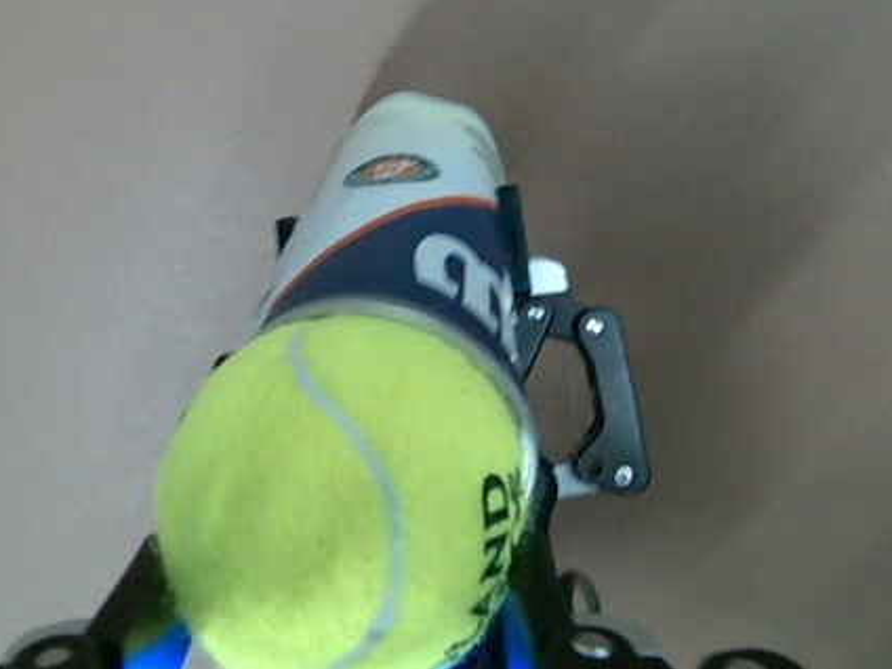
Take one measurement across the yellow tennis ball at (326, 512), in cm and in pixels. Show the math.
Physical span ≈ 6.6 cm
Edges: (158, 512), (524, 512)
Apparent span = 524 - 158 = 366 px
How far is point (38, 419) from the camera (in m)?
0.44
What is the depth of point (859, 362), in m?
0.40
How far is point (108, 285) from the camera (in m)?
0.40
